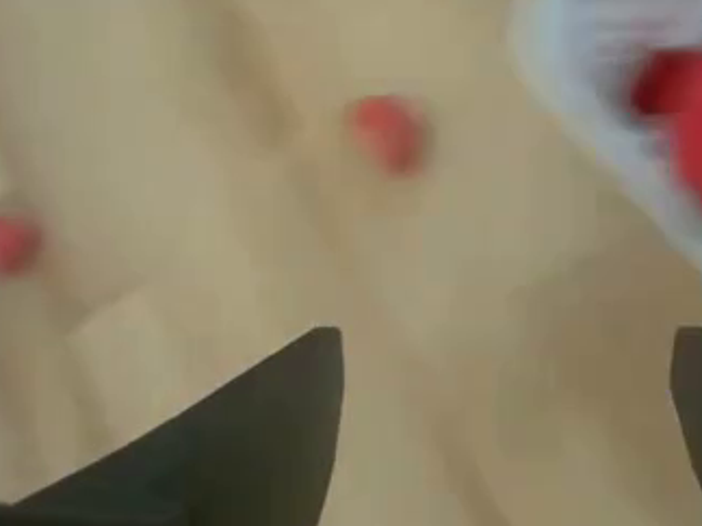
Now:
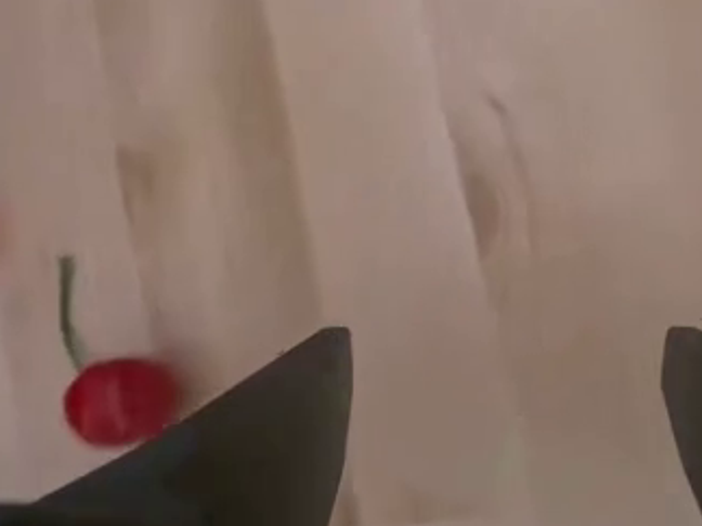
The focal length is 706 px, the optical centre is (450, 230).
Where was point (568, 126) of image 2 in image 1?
hidden
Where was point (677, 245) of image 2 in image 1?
out of view
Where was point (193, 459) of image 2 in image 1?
on the gripper
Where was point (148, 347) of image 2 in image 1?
out of view
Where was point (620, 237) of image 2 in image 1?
out of view
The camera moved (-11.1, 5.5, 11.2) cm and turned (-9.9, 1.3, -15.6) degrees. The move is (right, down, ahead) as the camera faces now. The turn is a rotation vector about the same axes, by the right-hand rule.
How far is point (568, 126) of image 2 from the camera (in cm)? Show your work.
In image 1: hidden, so can't triangulate
Estimated depth ≈ 17.0 cm
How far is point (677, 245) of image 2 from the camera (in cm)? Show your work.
In image 1: out of view, so can't triangulate
Estimated depth ≈ 16.3 cm
